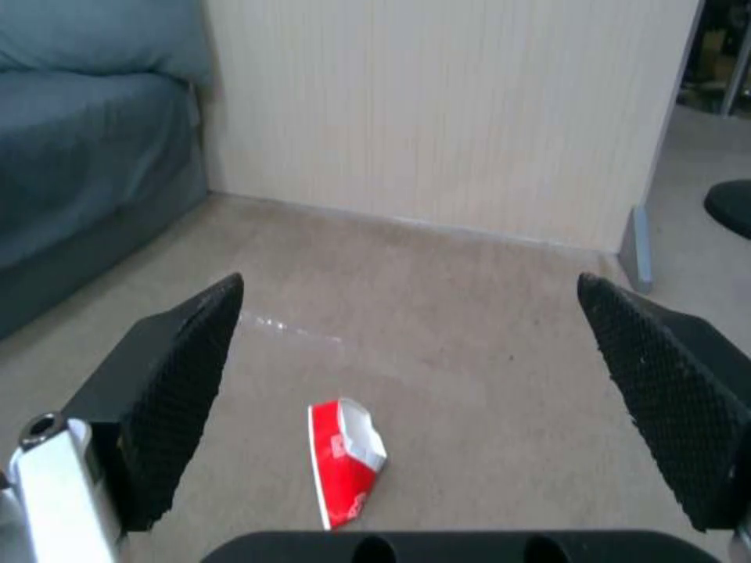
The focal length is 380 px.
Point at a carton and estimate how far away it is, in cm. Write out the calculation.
Pixel: (344, 457)
Edge pixels: (313, 467), (387, 455)
Apparent size = √((387 - 313)² + (467 - 455)²) = 75 px
Real size ≈ 10.6 cm
Depth = focal length · real size / apparent size = 380 · 10.6 / 75 = 53.7 cm
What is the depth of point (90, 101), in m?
0.832
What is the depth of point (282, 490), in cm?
53.0
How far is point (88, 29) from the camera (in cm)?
94.3
